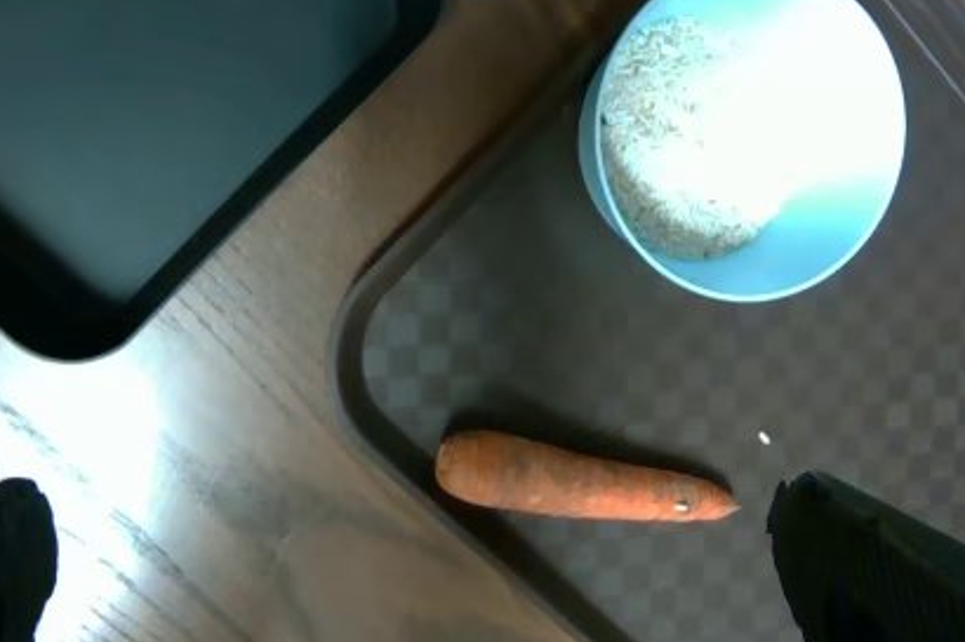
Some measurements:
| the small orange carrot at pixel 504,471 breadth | 0.9 inches |
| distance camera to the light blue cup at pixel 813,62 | 11.5 inches |
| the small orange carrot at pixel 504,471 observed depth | 11.1 inches |
